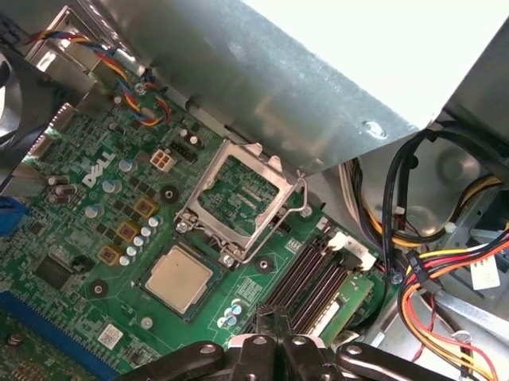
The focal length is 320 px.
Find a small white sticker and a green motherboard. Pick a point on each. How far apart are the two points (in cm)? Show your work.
Small white sticker: at (112, 335), depth ~ 19.9 cm
Green motherboard: at (96, 253), depth ~ 20.0 cm
Offset in the image plane ~ 5.3 cm
Depth offset = 20.0 - 19.9 = 0.1 cm
Total distance = sqrt(offset in the image plane**2 + depth offset**2) = sqrt(5.3**2 + 0.1**2) = 5.3 cm
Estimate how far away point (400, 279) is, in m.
0.201
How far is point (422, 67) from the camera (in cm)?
6.1
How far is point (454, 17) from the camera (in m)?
0.062
